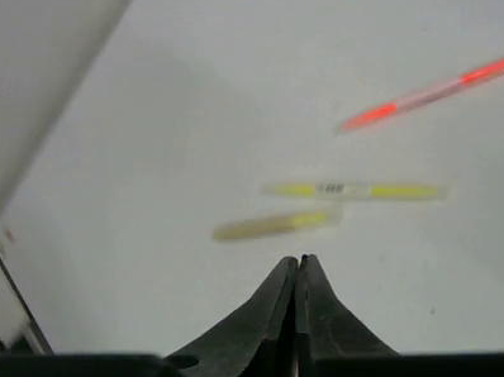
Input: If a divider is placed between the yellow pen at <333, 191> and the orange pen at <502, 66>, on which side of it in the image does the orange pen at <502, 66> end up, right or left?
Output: right
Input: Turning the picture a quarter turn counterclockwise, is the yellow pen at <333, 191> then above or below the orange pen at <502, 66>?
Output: below
